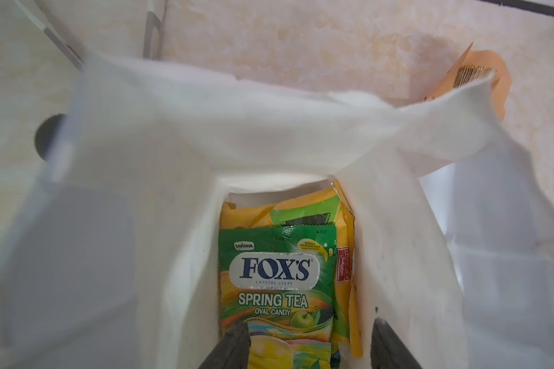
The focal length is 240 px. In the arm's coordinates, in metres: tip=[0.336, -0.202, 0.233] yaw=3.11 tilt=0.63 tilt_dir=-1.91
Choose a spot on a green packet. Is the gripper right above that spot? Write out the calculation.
Green packet: pixel (276, 262)
Spot straight below the gripper: (273, 273)
Error right in the image ≈ 0.004 m
Error up in the image ≈ 0.009 m
Image right, in the arm's axes = (cos(yaw), sin(yaw)) = (cos(3.11), sin(3.11)) = (-1.000, 0.032)
Image up, in the arm's axes = (-sin(yaw), cos(yaw)) = (-0.032, -1.000)
Move = error right · image right + error up · image up = 0.004 · (-1.000, 0.032) + 0.009 · (-0.032, -1.000) = (-0.004, -0.009) m
Target = tip + move = (0.336, -0.202) + (-0.004, -0.009) = (0.332, -0.211) m
Length of the move = √((-0.004)² + (-0.009)²) = 0.010 m
Lined up (within 0.02 m)? 0.010 < 0.02, so yes
